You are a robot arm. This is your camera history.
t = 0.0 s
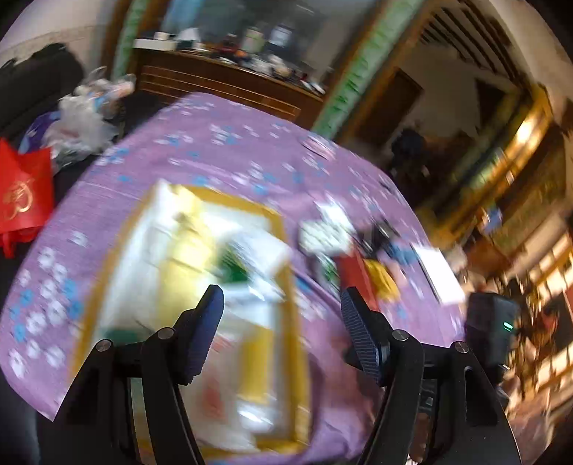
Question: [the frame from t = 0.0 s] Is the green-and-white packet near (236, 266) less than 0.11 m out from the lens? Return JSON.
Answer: {"result": false}

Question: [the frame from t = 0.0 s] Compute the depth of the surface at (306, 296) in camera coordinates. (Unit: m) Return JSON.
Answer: {"result_m": 0.297}

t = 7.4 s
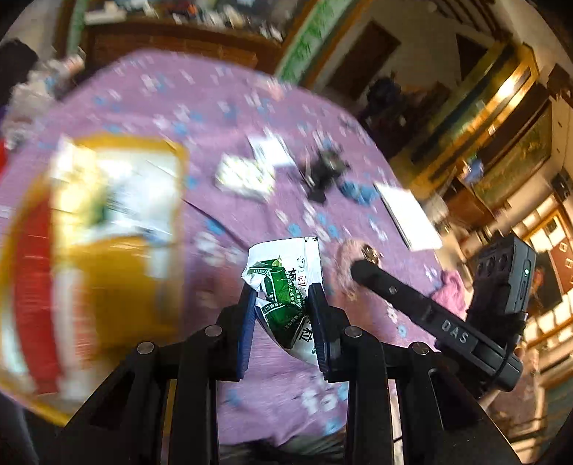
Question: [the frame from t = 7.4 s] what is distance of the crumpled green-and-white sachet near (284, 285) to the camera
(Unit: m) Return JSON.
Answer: {"result_m": 0.113}

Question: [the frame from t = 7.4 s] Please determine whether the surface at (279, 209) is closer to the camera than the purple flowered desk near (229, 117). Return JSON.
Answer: {"result": true}

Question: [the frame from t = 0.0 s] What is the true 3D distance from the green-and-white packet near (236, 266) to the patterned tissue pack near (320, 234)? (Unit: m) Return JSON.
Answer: {"result_m": 0.178}

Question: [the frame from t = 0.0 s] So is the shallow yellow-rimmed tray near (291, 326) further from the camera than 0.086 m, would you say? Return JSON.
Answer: {"result": true}

